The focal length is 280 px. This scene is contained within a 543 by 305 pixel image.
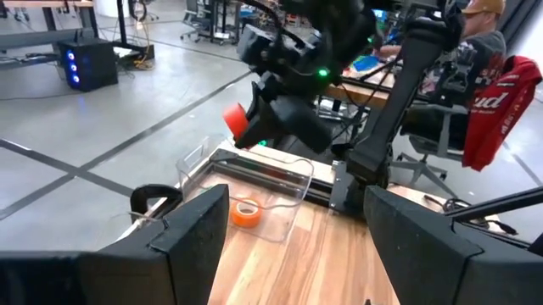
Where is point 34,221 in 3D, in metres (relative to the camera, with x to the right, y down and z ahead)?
(-1.352, 0.374, 1.536)

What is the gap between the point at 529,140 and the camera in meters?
3.55

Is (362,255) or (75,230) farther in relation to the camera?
(75,230)

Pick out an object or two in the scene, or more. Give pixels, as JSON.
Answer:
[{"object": "clear bin", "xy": [284, 173]}]

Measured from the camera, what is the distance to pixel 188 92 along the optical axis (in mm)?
3499

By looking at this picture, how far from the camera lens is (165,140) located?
8.115 ft

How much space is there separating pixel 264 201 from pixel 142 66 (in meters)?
4.24

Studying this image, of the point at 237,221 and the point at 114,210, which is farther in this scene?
the point at 114,210

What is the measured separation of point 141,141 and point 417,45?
7.837 feet

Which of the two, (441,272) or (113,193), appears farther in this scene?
(113,193)

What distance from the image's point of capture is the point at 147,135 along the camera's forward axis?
2502 millimetres

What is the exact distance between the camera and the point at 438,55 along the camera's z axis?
18.50 inches

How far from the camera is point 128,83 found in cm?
351.0

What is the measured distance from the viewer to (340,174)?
733mm

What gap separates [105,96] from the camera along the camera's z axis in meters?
3.10

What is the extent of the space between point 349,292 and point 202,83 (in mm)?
3797

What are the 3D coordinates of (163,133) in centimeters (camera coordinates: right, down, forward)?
(-103.4, -20.7, 257.5)

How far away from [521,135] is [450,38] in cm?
441.6
